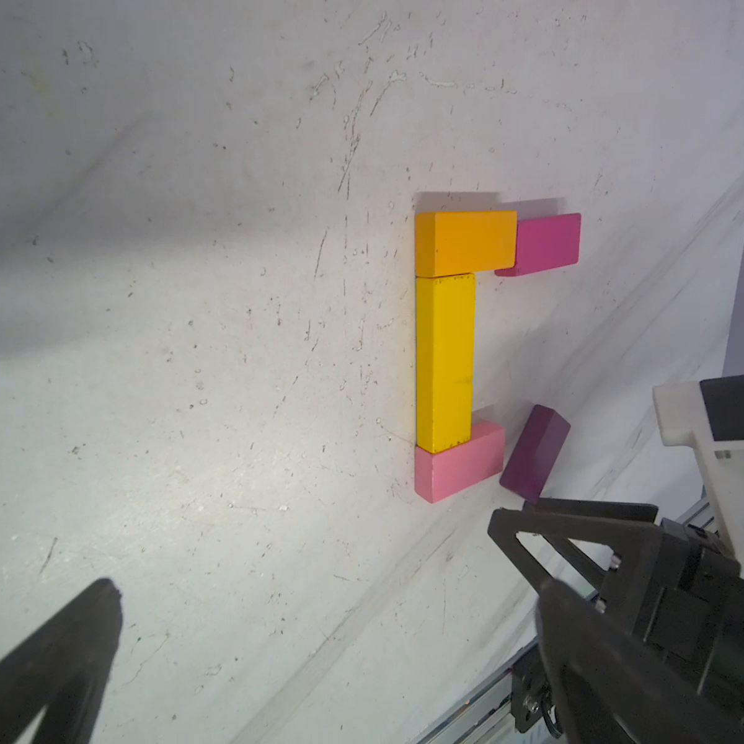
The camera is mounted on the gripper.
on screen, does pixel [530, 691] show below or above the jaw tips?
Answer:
below
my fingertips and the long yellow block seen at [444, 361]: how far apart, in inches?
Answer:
5.9 in
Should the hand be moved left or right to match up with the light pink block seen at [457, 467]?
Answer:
right
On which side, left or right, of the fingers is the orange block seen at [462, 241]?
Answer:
right
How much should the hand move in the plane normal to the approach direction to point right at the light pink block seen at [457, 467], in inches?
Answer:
right by 2.8 in; down by 2.8 in
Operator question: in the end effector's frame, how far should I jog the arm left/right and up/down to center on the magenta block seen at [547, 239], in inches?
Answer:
right by 5.0 in; up by 1.6 in
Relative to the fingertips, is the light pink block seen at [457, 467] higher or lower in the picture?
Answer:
higher
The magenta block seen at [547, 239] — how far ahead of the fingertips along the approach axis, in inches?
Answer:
7.4 in
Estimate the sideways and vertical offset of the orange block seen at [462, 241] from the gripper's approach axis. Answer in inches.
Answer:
right by 2.6 in; up by 1.8 in
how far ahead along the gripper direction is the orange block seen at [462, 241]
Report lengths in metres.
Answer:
0.154 m
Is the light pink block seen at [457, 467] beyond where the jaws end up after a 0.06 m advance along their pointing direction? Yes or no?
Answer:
yes
